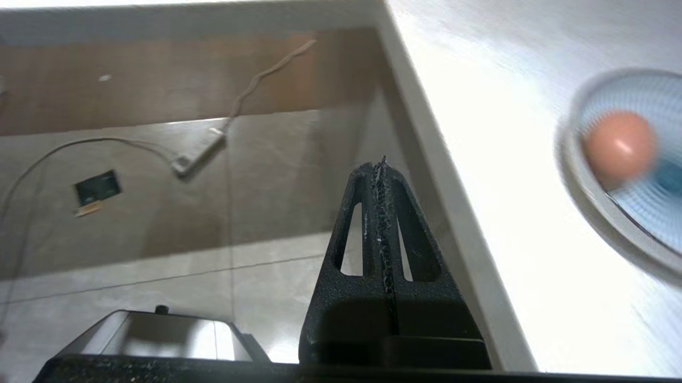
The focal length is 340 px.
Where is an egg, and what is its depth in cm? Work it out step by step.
Location: (618, 148)
Edge pixels: (603, 116), (637, 177)
Span in pixels = sqrt((637 - 603)^2 + (177 - 116)^2) = 70 px
Physical span ≈ 5.2 cm
Depth = focal length * physical span / span in pixels = 340 * 5.2 / 70 = 25.3 cm
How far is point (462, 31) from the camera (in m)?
0.337
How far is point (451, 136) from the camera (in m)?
0.272
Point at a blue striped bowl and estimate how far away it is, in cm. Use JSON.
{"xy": [648, 214], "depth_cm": 24.1}
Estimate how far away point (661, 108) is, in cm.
28.7
